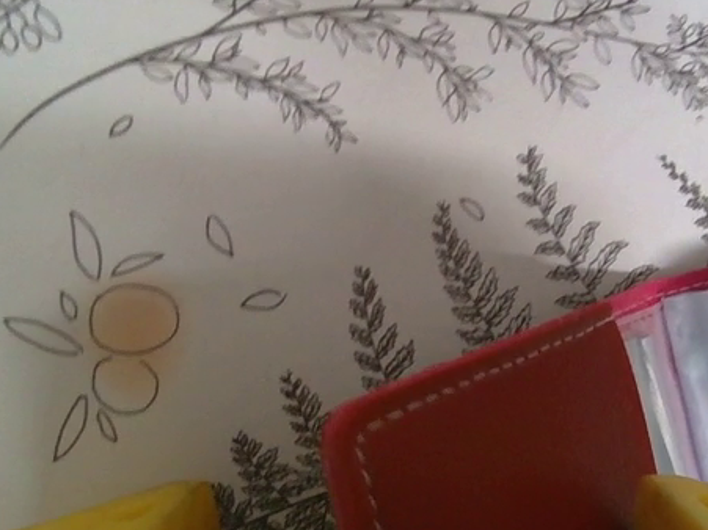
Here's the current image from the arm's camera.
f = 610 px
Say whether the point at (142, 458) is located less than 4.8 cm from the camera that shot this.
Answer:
No
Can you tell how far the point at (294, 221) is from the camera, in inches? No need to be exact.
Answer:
4 in
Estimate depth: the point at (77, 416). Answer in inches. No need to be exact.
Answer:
4 in
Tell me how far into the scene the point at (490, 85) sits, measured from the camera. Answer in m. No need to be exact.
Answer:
0.11 m
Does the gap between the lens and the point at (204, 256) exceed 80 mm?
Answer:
Yes
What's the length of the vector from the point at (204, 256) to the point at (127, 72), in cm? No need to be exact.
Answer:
3 cm
